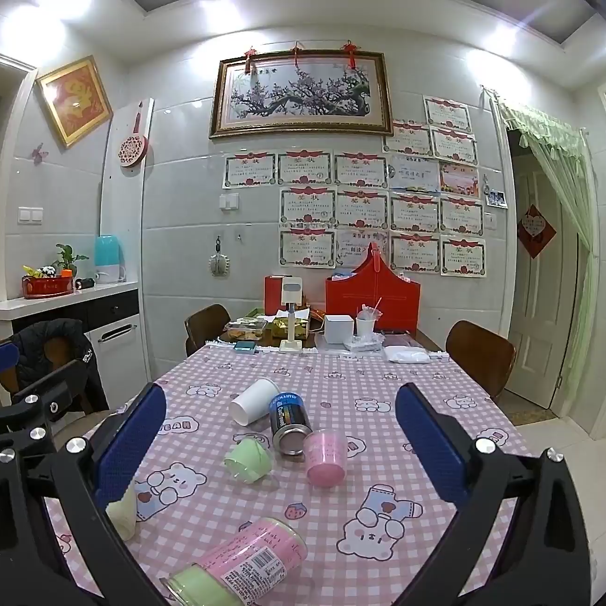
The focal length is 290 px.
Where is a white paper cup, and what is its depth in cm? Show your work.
Location: (251, 404)
Endpoints: (244, 390), (265, 414)
Span in pixels = √((265 − 244)² + (414 − 390)²) = 32 px
True span ≈ 6.0 cm
Depth = focal length × true span / span in pixels = 290 × 6.0 / 32 = 54.4 cm
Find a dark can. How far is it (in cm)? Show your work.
Location: (289, 422)
Endpoints: (270, 426), (309, 421)
Span in pixels = √((309 − 270)² + (426 − 421)²) = 39 px
True span ≈ 6.2 cm
Depth = focal length × true span / span in pixels = 290 × 6.2 / 39 = 46.1 cm
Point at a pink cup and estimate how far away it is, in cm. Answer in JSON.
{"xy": [326, 447], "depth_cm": 36.6}
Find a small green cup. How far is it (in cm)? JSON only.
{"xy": [248, 461], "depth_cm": 34.6}
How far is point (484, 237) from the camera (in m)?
1.22
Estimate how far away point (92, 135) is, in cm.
131.6
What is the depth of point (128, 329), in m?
1.50
